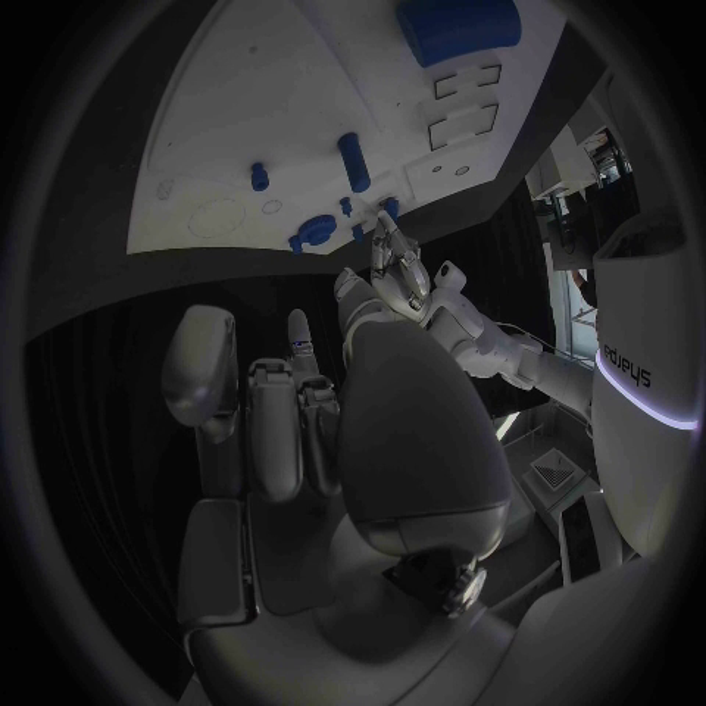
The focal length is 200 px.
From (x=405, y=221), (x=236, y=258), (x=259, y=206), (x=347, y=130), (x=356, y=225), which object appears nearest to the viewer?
(x=347, y=130)

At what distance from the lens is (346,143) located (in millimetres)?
119

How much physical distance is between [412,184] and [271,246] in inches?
8.97

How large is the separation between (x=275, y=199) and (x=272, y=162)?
0.236ft

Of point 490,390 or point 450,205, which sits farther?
point 490,390

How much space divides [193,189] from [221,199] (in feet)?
0.107

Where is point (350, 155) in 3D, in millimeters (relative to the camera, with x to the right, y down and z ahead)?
(2, -119, 121)

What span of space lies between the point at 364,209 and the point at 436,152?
13.7 cm

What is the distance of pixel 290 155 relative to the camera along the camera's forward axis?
11.9 cm

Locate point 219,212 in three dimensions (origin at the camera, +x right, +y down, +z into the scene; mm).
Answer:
(-132, -115, 159)

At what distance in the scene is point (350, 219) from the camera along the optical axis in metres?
0.313

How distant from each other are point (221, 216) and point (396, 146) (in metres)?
0.193

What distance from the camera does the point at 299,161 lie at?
129mm

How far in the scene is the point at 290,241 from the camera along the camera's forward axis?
0.294 m

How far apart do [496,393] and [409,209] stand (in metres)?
1.357

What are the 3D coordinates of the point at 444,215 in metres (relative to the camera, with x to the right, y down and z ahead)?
(0.249, -0.279, 0.425)

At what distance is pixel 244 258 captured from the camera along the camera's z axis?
29.5 centimetres

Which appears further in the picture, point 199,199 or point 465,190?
point 465,190

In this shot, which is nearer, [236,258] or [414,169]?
[414,169]

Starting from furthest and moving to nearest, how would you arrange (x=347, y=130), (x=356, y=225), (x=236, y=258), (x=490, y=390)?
1. (x=490, y=390)
2. (x=356, y=225)
3. (x=236, y=258)
4. (x=347, y=130)

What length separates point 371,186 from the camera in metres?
0.215

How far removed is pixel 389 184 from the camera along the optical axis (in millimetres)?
223

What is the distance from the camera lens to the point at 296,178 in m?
0.150
